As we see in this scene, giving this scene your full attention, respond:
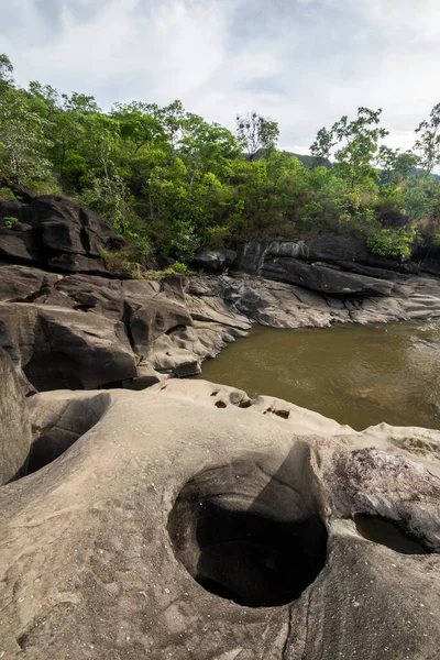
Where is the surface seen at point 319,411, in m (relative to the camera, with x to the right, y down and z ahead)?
(3.42, 2.82, 10.30)

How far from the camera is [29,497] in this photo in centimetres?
380

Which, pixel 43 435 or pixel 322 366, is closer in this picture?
pixel 43 435

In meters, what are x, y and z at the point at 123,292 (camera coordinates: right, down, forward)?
(-4.22, -1.66, 13.12)

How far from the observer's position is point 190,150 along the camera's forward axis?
1088 inches

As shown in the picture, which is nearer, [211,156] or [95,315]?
[95,315]

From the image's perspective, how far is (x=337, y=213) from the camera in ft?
79.9

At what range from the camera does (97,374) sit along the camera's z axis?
10.0m

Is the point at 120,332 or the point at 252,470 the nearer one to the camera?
the point at 252,470

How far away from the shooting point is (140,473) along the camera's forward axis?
4.16 metres

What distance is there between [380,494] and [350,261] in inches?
840

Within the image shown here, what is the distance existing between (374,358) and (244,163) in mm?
23908

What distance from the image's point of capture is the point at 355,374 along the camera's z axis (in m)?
13.2

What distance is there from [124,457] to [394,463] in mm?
4250

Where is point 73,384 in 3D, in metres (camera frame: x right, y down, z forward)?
(-4.90, 1.82, 9.98)

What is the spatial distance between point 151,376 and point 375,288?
17783 mm

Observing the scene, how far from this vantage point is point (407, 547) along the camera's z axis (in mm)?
4090

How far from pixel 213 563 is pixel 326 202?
26.3 m

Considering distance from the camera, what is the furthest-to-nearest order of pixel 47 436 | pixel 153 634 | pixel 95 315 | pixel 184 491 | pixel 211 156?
pixel 211 156, pixel 95 315, pixel 47 436, pixel 184 491, pixel 153 634

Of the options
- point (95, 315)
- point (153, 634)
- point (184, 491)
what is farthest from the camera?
point (95, 315)

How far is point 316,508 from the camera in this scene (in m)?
4.42

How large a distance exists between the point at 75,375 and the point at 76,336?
1.36 metres

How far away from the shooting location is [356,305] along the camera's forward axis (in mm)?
21781
